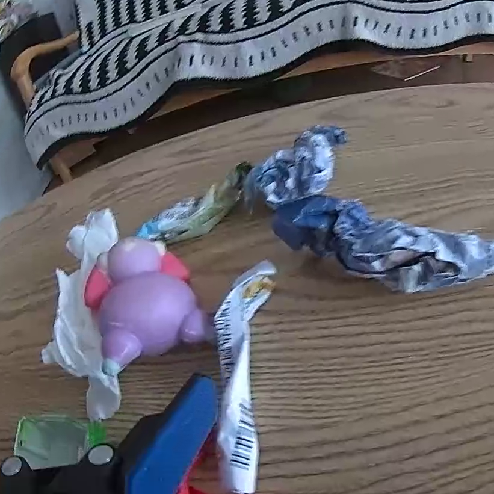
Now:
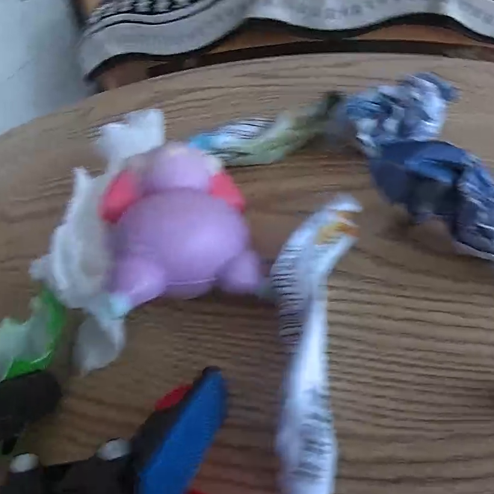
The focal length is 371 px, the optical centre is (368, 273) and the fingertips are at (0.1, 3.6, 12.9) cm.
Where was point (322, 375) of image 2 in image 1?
[249, 391]
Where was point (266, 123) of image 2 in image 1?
[196, 201]
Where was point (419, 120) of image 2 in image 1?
[311, 174]
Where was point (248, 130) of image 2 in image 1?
[183, 210]
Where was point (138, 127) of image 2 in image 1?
[98, 227]
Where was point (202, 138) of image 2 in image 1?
[148, 226]
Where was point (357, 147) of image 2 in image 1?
[269, 206]
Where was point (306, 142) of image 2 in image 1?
[229, 211]
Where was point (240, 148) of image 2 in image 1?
[180, 228]
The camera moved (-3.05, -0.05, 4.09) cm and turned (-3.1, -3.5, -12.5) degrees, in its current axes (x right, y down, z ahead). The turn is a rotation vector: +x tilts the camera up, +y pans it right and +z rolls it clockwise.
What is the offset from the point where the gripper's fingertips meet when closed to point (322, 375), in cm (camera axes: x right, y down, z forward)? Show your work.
Same point in image 1: (249, 391)
Lens distortion: too large to triangulate
Depth by eye ~ 10.0 cm
Right of the camera ~ -1.3 cm
Down from the camera ~ 2.9 cm
From the fingertips = (right, down, depth) - fingertips = (-1.3, 2.9, 10.0) - (0.1, 3.6, 12.9) = (-1.4, -0.7, -2.9) cm
Between the fingers? maybe
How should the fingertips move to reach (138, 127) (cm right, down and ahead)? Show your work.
Same point in image 1: (98, 227)
Lens distortion: too large to triangulate
Depth by eye ~ 14.3 cm
Right of the camera ~ -11.1 cm
Down from the camera ~ -7.0 cm
From the fingertips = (right, down, depth) - fingertips = (-11.1, -7.0, 14.3) - (0.1, 3.6, 12.9) = (-11.2, -10.6, 1.4) cm
Between the fingers? no
